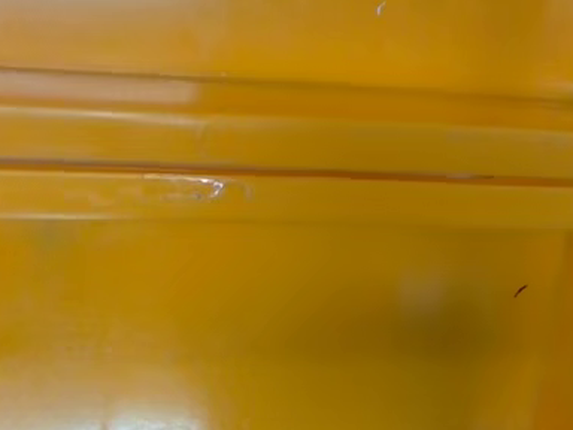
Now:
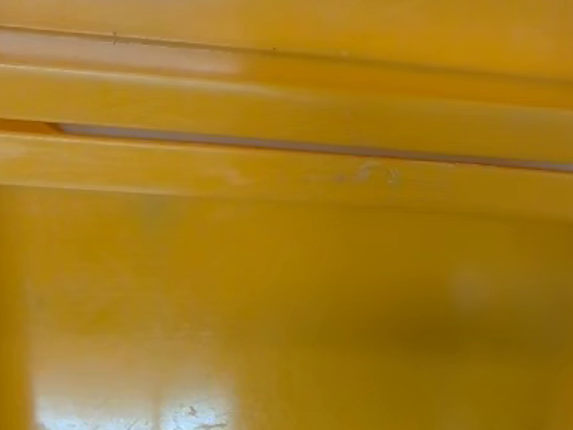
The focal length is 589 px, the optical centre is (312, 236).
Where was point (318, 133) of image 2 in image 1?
[175, 153]
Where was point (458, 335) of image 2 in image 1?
[361, 338]
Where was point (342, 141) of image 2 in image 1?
[199, 159]
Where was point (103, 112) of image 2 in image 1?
out of view
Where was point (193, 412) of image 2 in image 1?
[106, 429]
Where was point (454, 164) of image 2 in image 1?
[309, 177]
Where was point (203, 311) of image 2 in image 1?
[107, 328]
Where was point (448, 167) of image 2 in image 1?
[303, 180]
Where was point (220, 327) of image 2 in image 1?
[125, 343]
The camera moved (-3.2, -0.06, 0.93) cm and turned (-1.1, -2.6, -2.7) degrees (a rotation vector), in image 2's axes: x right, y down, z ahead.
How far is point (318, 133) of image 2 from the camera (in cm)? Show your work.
Match in image 1: (175, 153)
Lens distortion: small
Without the rotation = (175, 153) rotated by (1.1, 2.6, 2.7) degrees = (207, 137)
Disparity in x = 207 − 318 = -111 px
Pixels from centre = 207 − 312 = -105 px
Depth = (focal length × move right − pixels from centre × move ahead) / disparity = (589 × (-3.2) − (-105) × 0.93) / (-111) = (-1884.8 − (-97.65)) / (-111) = -1787.15 / (-111) = 16.1 cm
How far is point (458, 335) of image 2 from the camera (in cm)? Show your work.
Match in image 1: (361, 338)
Lens distortion: small
Without the rotation = (361, 338) rotated by (1.1, 2.6, 2.7) degrees = (383, 330)
Disparity in x = 383 − 458 = -75 px
Pixels from centre = 383 − 312 = 71 px
Depth = (focal length × move right − pixels from centre × move ahead) / disparity = (589 × (-3.2) − 71 × 0.93) / (-75) = (-1884.8 − 66.03) / (-75) = -1950.83 / (-75) = 26.0 cm
